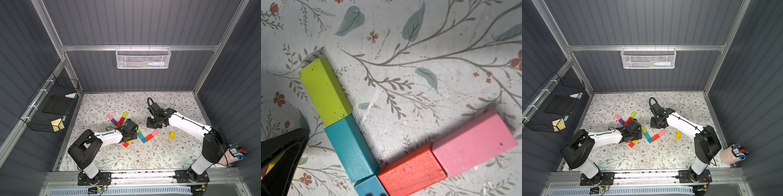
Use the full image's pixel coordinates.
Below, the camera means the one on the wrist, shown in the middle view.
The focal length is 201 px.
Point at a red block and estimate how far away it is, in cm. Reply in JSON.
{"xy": [412, 171], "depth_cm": 18.6}
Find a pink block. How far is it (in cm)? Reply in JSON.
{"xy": [474, 143], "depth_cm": 16.6}
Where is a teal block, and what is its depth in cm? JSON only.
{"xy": [350, 150], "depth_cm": 20.1}
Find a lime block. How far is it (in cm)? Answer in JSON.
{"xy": [325, 91], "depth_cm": 19.8}
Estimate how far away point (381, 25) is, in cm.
18.6
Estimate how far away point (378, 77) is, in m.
0.195
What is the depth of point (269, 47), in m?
0.226
